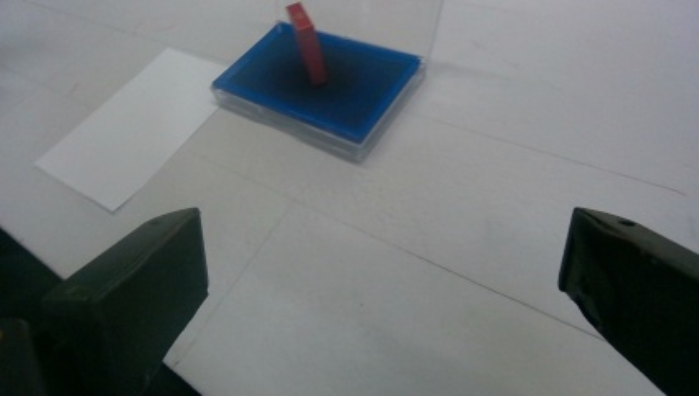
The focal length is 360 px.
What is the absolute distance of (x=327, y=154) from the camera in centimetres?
23.5

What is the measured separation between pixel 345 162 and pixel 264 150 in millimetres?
59

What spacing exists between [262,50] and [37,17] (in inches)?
13.05

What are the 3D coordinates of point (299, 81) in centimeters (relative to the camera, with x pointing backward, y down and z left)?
(-25.5, -8.2, 3.5)

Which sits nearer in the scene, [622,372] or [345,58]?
[622,372]

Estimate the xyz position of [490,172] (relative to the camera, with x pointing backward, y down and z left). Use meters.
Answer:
(-0.209, -0.015, -0.083)

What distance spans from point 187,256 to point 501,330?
142mm

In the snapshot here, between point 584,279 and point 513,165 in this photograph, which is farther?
point 513,165

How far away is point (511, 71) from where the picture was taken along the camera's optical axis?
0.251 metres

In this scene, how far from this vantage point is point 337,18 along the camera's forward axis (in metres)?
0.318

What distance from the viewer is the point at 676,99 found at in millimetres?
220

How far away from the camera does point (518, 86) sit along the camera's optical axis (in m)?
0.243

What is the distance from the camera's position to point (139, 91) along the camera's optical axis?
305 mm

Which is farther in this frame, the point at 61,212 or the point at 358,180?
the point at 61,212

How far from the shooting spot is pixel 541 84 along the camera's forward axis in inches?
9.49

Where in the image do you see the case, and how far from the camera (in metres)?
(330, 91), 0.244 metres

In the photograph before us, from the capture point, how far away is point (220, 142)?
0.839 feet

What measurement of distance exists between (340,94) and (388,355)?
6.39 inches
